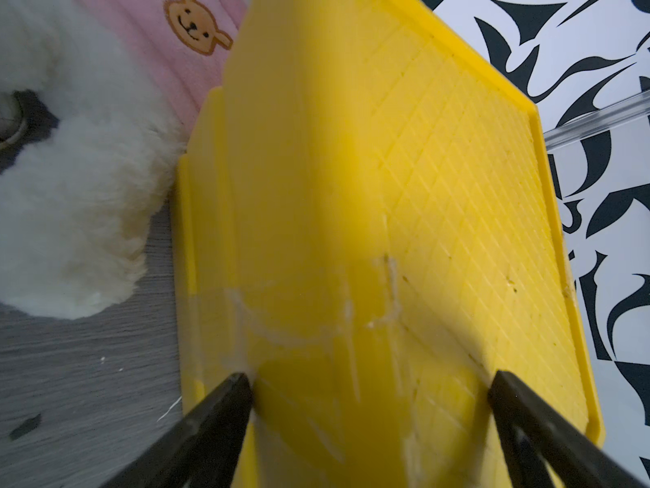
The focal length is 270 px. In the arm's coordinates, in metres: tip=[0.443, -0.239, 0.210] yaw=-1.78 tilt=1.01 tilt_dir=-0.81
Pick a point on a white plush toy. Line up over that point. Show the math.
White plush toy: pixel (59, 222)
Spot straight below the gripper: (365, 388)
Error right in the image ~ -0.099 m
Error up in the image ~ 0.066 m
Image right, in the arm's axes = (cos(yaw), sin(yaw)) = (cos(-1.78), sin(-1.78)) = (-0.208, -0.978)
Image up, in the arm's axes = (-sin(yaw), cos(yaw)) = (0.978, -0.208)
Move = error right * image right + error up * image up = -0.099 * (-0.208, -0.978) + 0.066 * (0.978, -0.208) = (0.085, 0.083) m
Goal = tip + move = (0.443, -0.239) + (0.085, 0.083) = (0.528, -0.156) m
Length of the move = sqrt(0.085**2 + 0.083**2) = 0.119 m
Lined up to begin with (within 0.02 m)? 0.119 >= 0.02, so no
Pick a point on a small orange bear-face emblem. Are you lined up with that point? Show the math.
Small orange bear-face emblem: pixel (191, 19)
Spot straight below the gripper: (365, 388)
Error right in the image ~ -0.069 m
Error up in the image ~ 0.201 m
Image right, in the arm's axes = (cos(yaw), sin(yaw)) = (cos(-1.78), sin(-1.78)) = (-0.208, -0.978)
Image up, in the arm's axes = (-sin(yaw), cos(yaw)) = (0.978, -0.208)
Move = error right * image right + error up * image up = -0.069 * (-0.208, -0.978) + 0.201 * (0.978, -0.208) = (0.211, 0.026) m
Goal = tip + move = (0.443, -0.239) + (0.211, 0.026) = (0.654, -0.213) m
Length of the move = sqrt(0.211**2 + 0.026**2) = 0.213 m
Lined up (within 0.02 m)? 0.213 >= 0.02, so no
